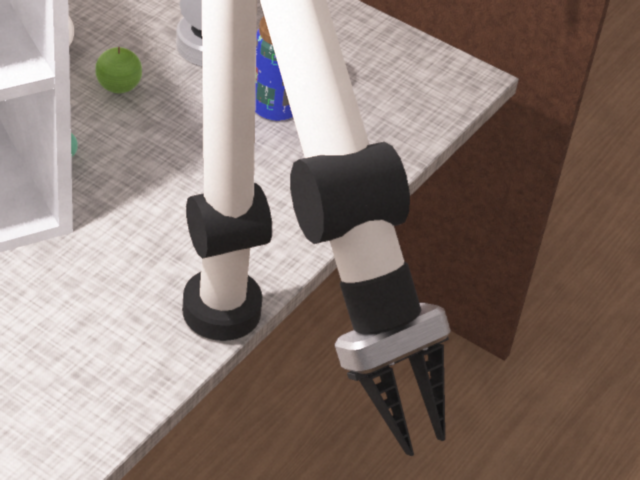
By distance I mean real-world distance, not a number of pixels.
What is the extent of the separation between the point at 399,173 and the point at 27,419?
63.8 cm

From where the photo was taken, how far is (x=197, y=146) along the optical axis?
204.2cm

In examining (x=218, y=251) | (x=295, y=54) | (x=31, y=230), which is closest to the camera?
(x=295, y=54)

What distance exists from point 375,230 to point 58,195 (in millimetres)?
694

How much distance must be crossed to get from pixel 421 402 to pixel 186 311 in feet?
3.80

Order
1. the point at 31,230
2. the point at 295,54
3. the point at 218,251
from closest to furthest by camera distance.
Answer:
1. the point at 295,54
2. the point at 218,251
3. the point at 31,230

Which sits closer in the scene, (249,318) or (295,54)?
(295,54)

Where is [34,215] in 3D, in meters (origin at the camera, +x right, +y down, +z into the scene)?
(-0.354, -0.030, 1.894)

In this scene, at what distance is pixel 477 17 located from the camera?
254.1cm

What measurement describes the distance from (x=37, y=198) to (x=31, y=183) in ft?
0.09

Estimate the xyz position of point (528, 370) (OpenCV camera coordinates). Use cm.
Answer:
(40.4, 25.3, 296.3)

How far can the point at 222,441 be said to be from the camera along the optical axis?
2.77 meters

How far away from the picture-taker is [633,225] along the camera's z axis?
328.9 cm

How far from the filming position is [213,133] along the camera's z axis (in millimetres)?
1628

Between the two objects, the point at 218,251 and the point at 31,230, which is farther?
the point at 31,230

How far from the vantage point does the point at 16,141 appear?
196.5 centimetres

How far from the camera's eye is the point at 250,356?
9.574ft

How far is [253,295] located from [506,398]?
1.20m

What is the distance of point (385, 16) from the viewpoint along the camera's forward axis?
229.2 cm

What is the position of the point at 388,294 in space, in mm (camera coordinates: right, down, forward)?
(57, 45, 1265)

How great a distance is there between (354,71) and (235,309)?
533 millimetres

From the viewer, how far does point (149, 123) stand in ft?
6.78

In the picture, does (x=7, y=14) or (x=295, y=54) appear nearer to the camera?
(x=295, y=54)
